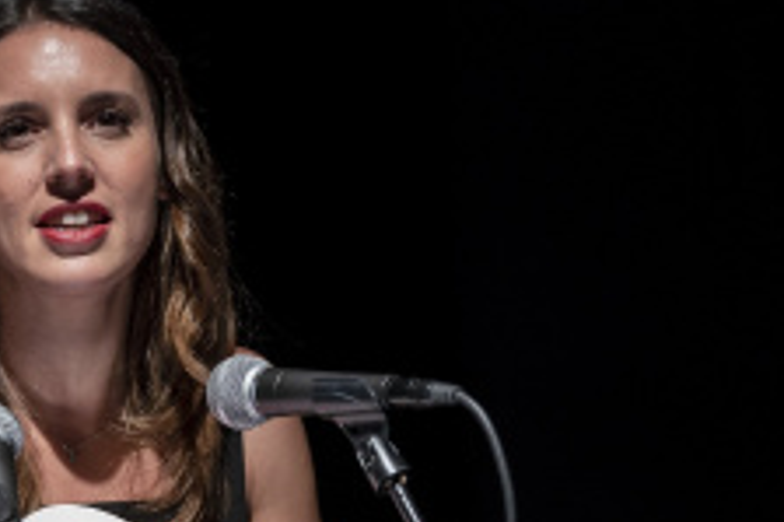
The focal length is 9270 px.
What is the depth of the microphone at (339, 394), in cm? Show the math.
Edges: (206, 397), (471, 399)
True size parallel to the image plane: about 20.7 cm
Size in the image = sqrt((471 - 206)^2 + (399 - 397)^2) = 265 px
Distance from the camera = focal length * true size / size in the image = 9270 * 20.7 / 265 = 724.1 cm
